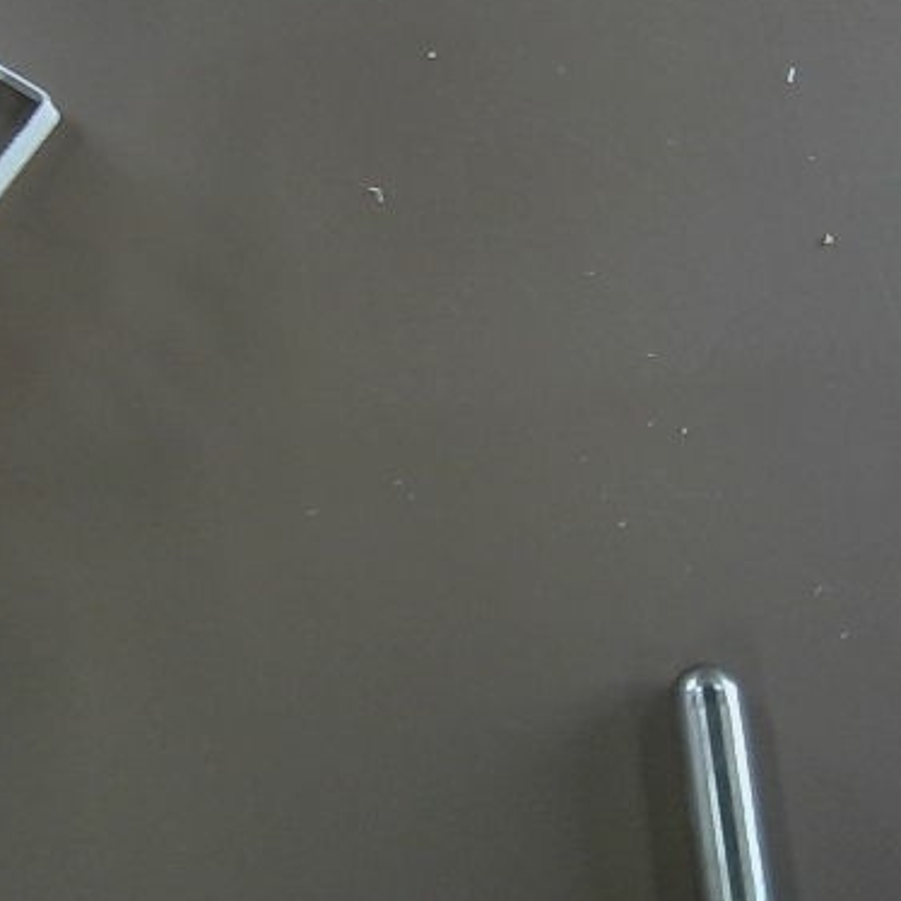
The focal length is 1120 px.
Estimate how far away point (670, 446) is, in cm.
41.7
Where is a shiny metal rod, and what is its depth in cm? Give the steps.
Location: (721, 793)
Edge pixels: (689, 794), (751, 785)
Span in the image = sqrt((751 - 689)^2 + (794 - 785)^2) = 63 px
Real span: about 2.1 cm
Distance from the camera = focal length * real span / span in the image = 1120 * 2.1 / 63 = 37.3 cm
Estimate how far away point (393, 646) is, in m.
0.394
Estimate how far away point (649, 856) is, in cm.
38.0
